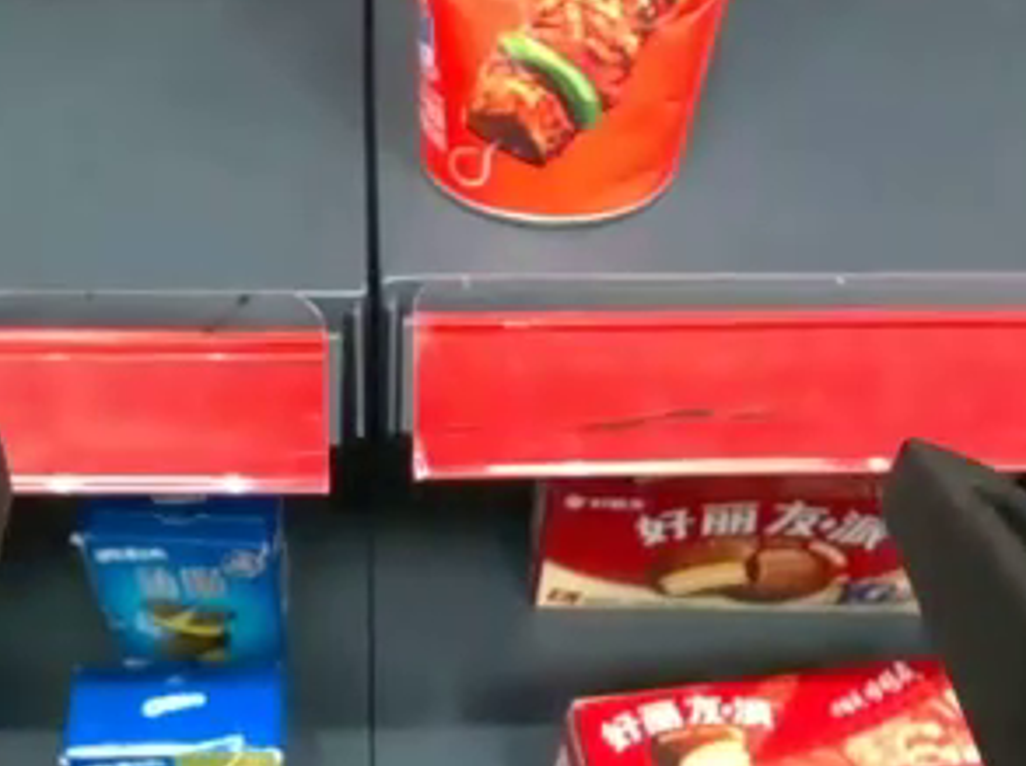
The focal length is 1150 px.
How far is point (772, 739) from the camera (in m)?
0.523
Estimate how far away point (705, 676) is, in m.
0.644
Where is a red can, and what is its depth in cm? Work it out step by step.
Pixel: (583, 36)
Edges: (425, 50), (712, 50)
Apparent size = 712 - 425 = 287 px
True size: about 7.1 cm
Distance = focal length * true size / apparent size = 1150 * 7.1 / 287 = 28.4 cm
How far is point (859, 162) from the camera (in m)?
0.317
